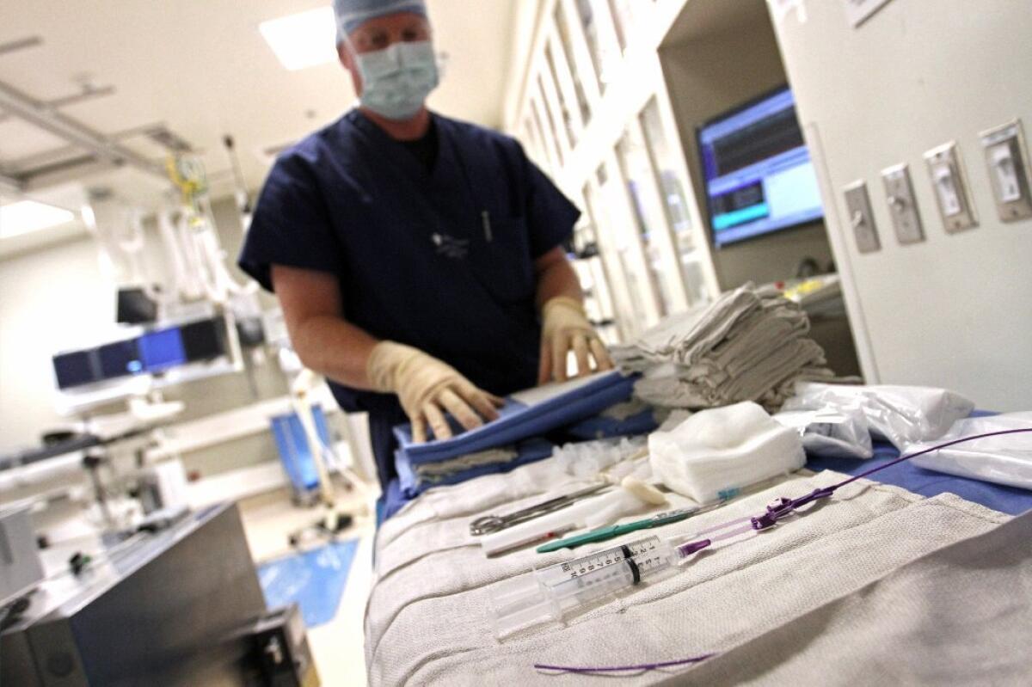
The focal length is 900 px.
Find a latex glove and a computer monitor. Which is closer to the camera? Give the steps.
Latex glove: at (428, 390), depth ≈ 103.5 cm
Computer monitor: at (758, 169), depth ≈ 181.5 cm
Depths: 103.5 < 181.5
Closer: latex glove
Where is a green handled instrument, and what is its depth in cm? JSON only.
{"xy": [619, 530], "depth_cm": 69.7}
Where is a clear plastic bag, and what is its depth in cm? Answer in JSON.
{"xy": [888, 408], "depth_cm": 76.0}
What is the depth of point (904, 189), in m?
1.034
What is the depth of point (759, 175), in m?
1.815
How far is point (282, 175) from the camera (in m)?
1.182
